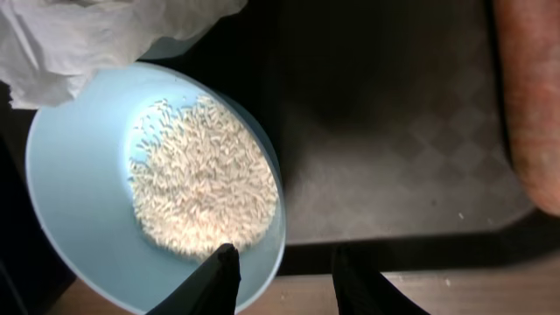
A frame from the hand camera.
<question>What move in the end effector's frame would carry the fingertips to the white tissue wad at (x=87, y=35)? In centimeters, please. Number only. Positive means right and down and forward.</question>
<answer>[-6, -7, 3]</answer>
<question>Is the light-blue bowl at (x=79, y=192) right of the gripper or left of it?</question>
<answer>left</answer>
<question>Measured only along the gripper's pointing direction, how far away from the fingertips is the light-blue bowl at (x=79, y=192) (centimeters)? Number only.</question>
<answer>5</answer>
